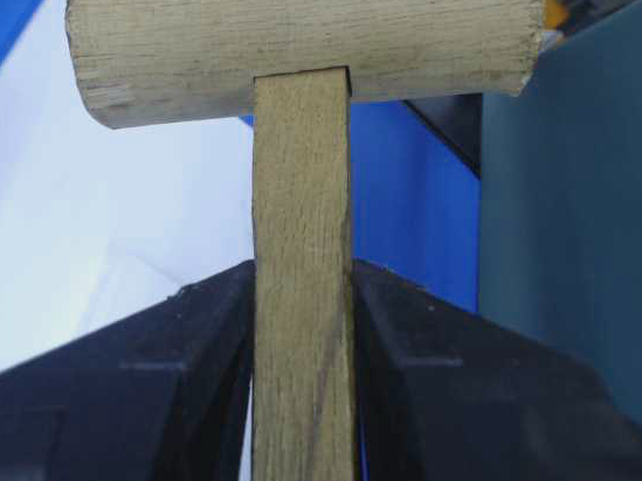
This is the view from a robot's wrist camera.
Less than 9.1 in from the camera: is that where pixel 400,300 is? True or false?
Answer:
True.
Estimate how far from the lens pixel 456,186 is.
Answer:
Approximately 25.3 in.
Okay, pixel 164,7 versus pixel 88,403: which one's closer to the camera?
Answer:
Pixel 88,403.
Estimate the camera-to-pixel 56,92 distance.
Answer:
Approximately 15.0 in.
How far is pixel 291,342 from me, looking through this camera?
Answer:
Approximately 5.4 in.
